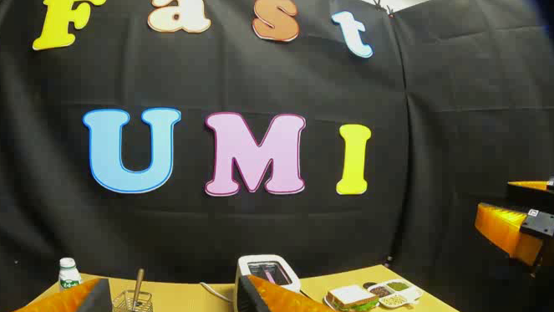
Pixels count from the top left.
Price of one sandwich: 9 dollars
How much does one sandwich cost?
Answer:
9 dollars
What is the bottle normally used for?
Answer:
It is normally used to hold and pour a liquid.
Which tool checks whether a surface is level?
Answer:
A spirit level
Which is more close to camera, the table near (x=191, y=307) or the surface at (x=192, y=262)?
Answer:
The table near (x=191, y=307).
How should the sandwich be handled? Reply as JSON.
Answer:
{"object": "sandwich", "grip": "gentle", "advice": "Keep it level and avoid squeezing so the filling stays in."}
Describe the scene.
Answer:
A light wood-coloured table stands in front of a black curtain decorated with large colourful letters. On the table are a white bottle, a wire basket, a white appliance, a sandwich and a tray of small food portions. Orange gripper fingers are visible at the edges of the view.
